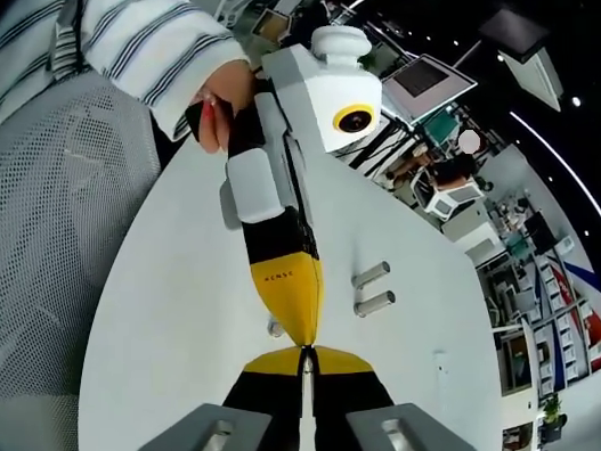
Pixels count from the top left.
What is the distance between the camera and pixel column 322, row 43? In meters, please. Roughly 0.11 m from the viewpoint.
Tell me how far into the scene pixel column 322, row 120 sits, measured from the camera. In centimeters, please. Pixel column 322, row 120 sits about 14 cm away.
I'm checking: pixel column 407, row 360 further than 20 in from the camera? no
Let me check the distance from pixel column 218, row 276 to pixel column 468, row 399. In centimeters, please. roughly 66 cm
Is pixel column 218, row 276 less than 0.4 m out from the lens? yes
